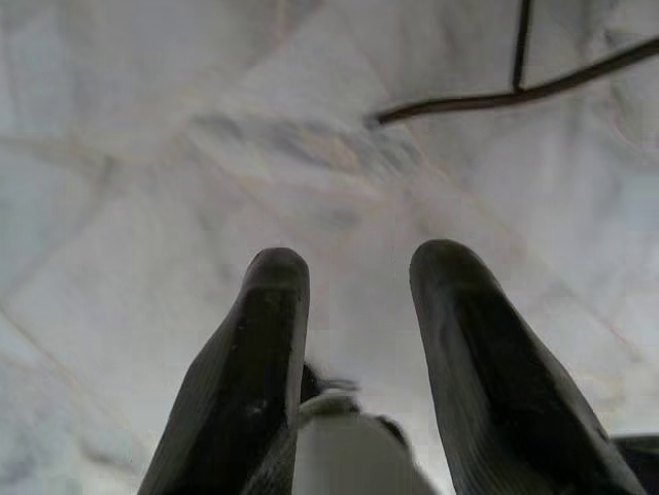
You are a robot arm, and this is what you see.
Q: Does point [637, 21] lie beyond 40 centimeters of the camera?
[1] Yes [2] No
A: [1] Yes
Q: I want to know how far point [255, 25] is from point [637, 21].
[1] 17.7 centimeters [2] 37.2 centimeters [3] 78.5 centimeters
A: [3] 78.5 centimeters
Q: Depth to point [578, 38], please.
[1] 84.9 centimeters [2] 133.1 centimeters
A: [1] 84.9 centimeters
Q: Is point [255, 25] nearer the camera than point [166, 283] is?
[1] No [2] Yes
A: [1] No
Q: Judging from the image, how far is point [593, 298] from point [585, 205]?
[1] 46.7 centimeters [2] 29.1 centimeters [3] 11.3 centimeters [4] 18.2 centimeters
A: [4] 18.2 centimeters
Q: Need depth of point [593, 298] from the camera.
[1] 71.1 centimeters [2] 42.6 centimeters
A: [1] 71.1 centimeters
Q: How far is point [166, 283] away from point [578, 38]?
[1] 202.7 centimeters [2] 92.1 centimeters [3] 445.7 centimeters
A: [2] 92.1 centimeters
